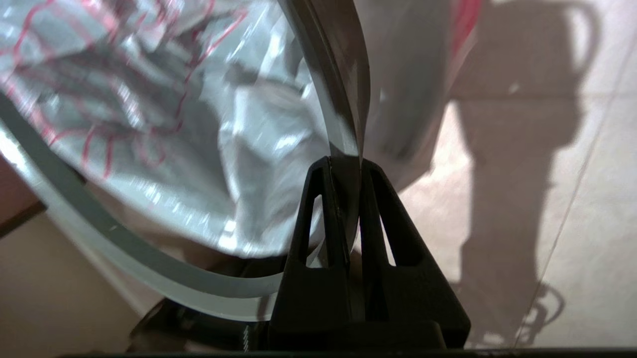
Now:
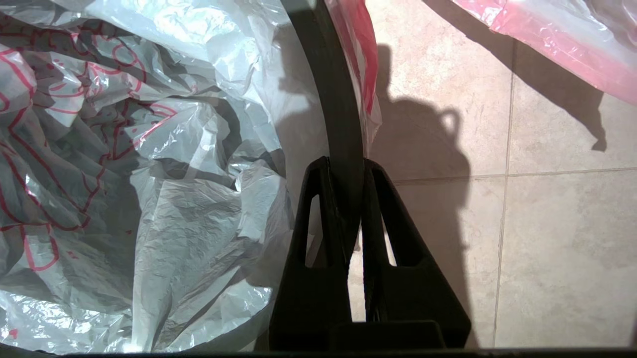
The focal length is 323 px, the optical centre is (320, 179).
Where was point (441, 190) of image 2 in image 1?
[528, 107]
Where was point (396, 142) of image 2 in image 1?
[485, 51]
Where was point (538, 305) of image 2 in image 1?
[609, 232]
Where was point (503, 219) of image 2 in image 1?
[595, 142]
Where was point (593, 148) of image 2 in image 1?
out of view
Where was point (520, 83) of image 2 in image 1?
out of view
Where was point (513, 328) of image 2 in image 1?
[573, 249]
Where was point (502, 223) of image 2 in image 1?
[592, 146]
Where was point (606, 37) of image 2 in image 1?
out of view
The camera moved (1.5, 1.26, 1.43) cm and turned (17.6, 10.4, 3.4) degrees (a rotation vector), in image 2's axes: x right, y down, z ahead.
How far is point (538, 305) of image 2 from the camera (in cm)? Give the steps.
Match in image 1: (609, 232)
Lens distortion: small
With the camera's turn undone = (609, 232) rotated by (-17.6, -10.4, -3.4) degrees = (542, 312)
Parallax in y = 312 - 305 = 7 px, too small to triangulate
Depth by eye ≈ 42.8 cm
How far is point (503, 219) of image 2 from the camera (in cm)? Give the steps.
Match in image 1: (595, 142)
Lens distortion: small
With the camera's turn undone = (595, 142) rotated by (-17.6, -10.4, -3.4) degrees = (508, 228)
Parallax in y = 228 - 219 = 9 px, too small to triangulate
Depth by eye ≈ 39.4 cm
